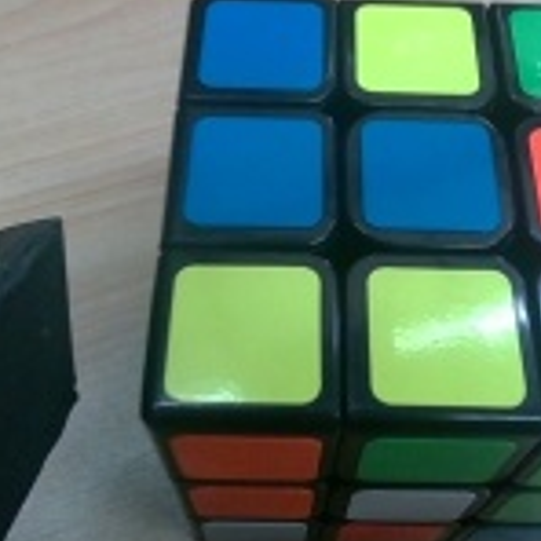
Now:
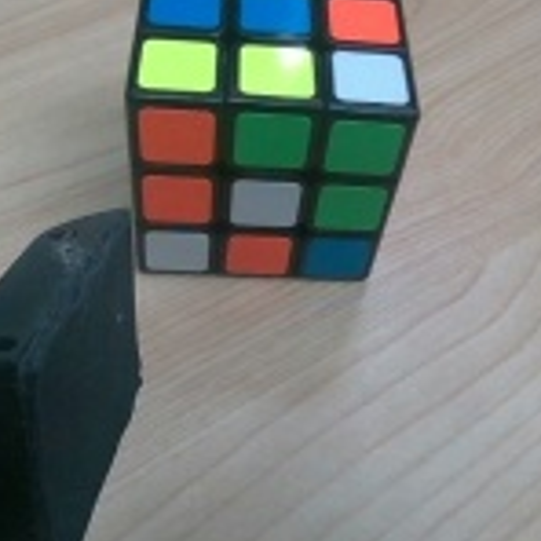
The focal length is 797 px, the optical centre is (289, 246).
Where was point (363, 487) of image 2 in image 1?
out of view
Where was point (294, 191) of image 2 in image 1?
moved
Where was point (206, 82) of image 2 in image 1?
moved
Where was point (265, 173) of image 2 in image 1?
moved
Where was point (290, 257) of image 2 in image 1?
moved
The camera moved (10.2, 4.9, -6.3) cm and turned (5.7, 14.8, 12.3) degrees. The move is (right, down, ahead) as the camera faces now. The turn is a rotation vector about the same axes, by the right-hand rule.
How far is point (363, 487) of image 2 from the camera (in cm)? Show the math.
Same point in image 1: out of view, so can't triangulate
Depth ≈ 16.3 cm
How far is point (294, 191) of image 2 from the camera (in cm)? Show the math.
Same point in image 1: it moved, so can't triangulate
Depth ≈ 16.7 cm
